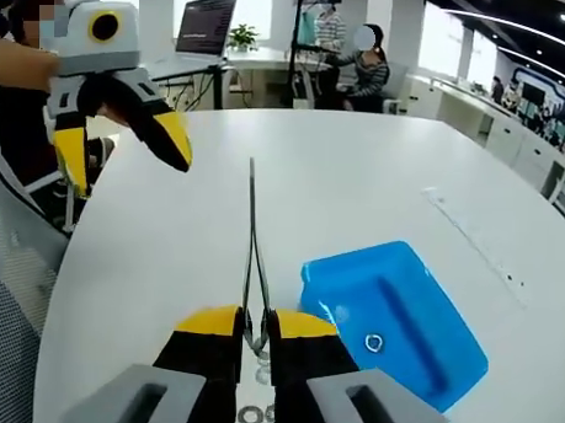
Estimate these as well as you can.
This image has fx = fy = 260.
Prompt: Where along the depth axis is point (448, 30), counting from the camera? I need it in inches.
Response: 139.0 inches.

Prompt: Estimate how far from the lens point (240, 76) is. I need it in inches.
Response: 119.0 inches.

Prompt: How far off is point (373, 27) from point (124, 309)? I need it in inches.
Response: 92.8 inches.

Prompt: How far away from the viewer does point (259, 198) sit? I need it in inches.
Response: 14.5 inches.

